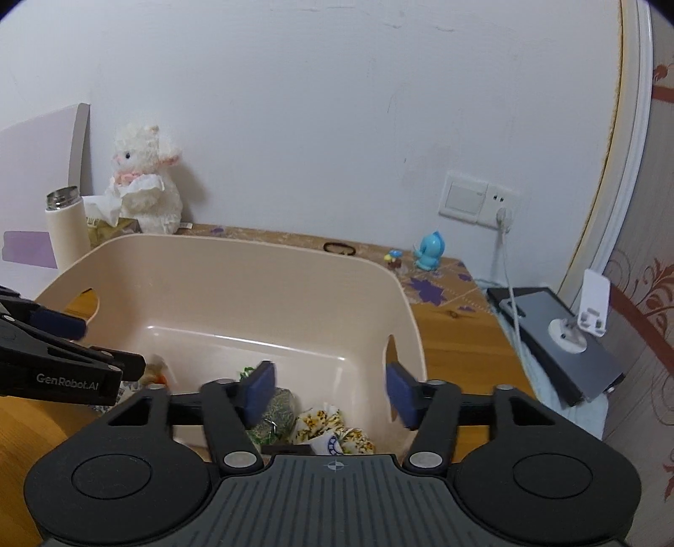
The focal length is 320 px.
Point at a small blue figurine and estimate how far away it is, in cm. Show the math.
Location: (431, 248)
Edges: (423, 269), (435, 231)
Size in the image = √((435 − 423)² + (269 − 231)²) = 40 px
Real size ≈ 7.2 cm
Depth = focal length × real size / size in the image = 320 × 7.2 / 40 = 57.6 cm
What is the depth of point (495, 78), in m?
0.424
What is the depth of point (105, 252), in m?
0.249
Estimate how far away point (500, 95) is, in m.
0.441
